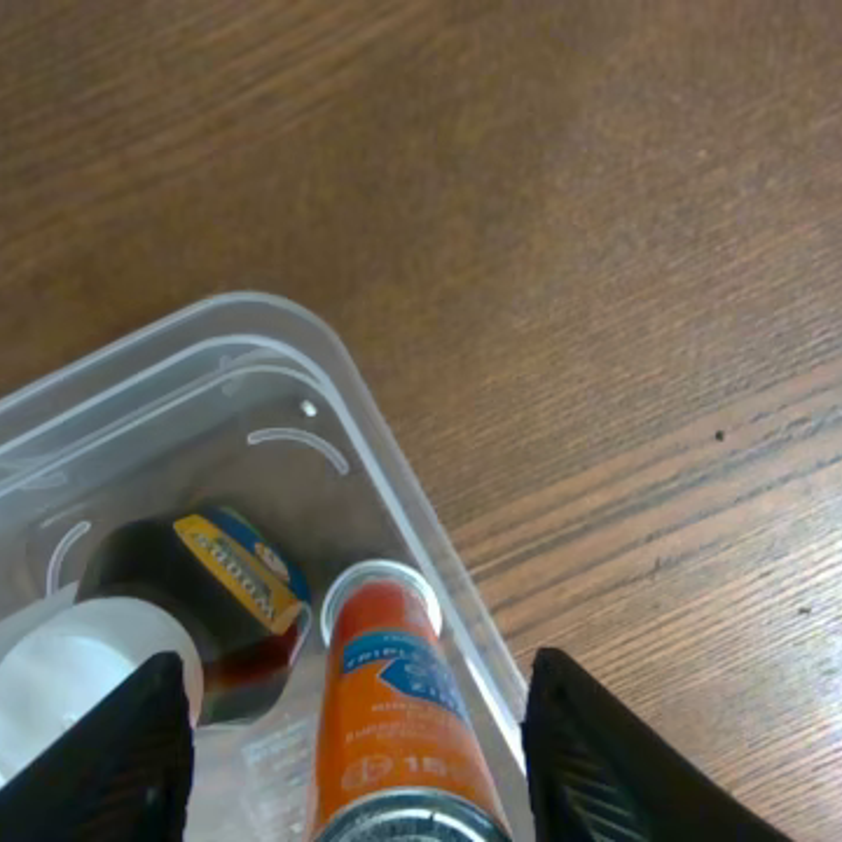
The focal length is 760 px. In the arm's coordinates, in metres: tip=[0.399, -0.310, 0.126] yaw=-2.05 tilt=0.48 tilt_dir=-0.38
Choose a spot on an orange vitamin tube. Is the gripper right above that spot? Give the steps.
Orange vitamin tube: pixel (401, 768)
Where the gripper would land: (383, 545)
Error right in the image ≈ 0.006 m
Error up in the image ≈ -0.010 m
Image right, in the arm's axes = (cos(yaw), sin(yaw)) = (cos(-2.05), sin(-2.05)) = (-0.461, -0.887)
Image up, in the arm's axes = (-sin(yaw), cos(yaw)) = (0.887, -0.461)
Move = error right × image right + error up × image up = 0.006 × (-0.461, -0.887) + (-0.010) × (0.887, -0.461) = (-0.012, -0.001) m
Goal = tip + move = (0.399, -0.310) + (-0.012, -0.001) = (0.387, -0.311) m
Distance to move = √((-0.012)² + (-0.001)²) = 0.012 m
Lined up (within 0.02 m)? 0.012 < 0.02, so yes
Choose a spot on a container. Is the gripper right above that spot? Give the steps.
Container: pixel (214, 410)
Where the gripper would land: (383, 545)
Error right in the image ≈ -0.051 m
Error up in the image ≈ 0.040 m
Image right, in the arm's axes = (cos(yaw), sin(yaw)) = (cos(-2.05), sin(-2.05)) = (-0.461, -0.887)
Image up, in the arm's axes = (-sin(yaw), cos(yaw)) = (0.887, -0.461)
Move = error right × image right + error up × image up = -0.051 × (-0.461, -0.887) + 0.040 × (0.887, -0.461) = (0.059, 0.027) m
Goal = tip + move = (0.399, -0.310) + (0.059, 0.027) = (0.458, -0.283) m
Distance to move = √(0.059² + 0.027²) = 0.065 m
Lined up (within 0.02 m)? 0.065 ≥ 0.02, so no
